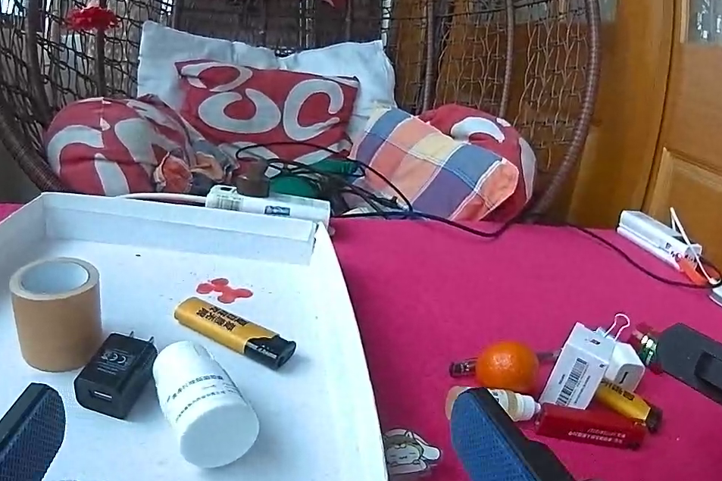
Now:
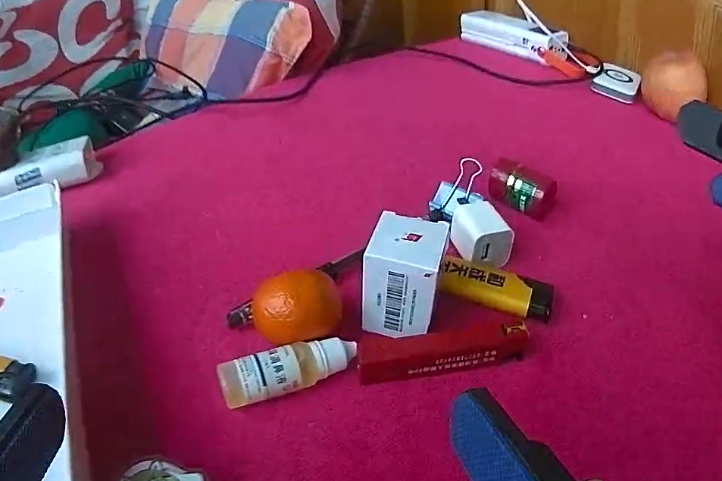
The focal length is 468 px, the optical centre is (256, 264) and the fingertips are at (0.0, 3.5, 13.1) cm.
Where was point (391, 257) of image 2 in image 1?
[582, 348]
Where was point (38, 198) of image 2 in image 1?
[293, 230]
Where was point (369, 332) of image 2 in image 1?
[546, 402]
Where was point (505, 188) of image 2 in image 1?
[639, 344]
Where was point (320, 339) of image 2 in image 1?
[521, 393]
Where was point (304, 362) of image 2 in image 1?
[511, 403]
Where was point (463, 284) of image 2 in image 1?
[606, 392]
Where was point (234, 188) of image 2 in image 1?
[448, 284]
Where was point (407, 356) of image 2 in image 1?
[574, 419]
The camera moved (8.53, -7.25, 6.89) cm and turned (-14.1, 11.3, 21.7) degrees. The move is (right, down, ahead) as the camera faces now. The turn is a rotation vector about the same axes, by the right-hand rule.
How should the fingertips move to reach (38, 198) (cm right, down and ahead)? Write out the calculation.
In image 1: (293, 230)
Lens distortion: too large to triangulate
Estimated depth ≈ 30.4 cm
Right of the camera ≈ -15.5 cm
Down from the camera ≈ -4.6 cm
Offset = (right, down, depth) − fingertips = (-15.5, -4.6, 30.4) − (0.0, 3.5, 13.1) = (-15.5, -8.1, 17.3) cm
If I closed now, would that point be between the fingertips? no
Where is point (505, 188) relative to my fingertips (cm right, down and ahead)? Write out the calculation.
In image 1: (639, 344)
Lens distortion: too large to triangulate
Estimated depth ≈ 26.6 cm
Right of the camera ≈ 15.9 cm
Down from the camera ≈ -4.8 cm
Offset = (right, down, depth) − fingertips = (15.9, -4.8, 26.6) − (0.0, 3.5, 13.1) = (15.9, -8.3, 13.5) cm
If I closed now, would that point be between the fingertips? no
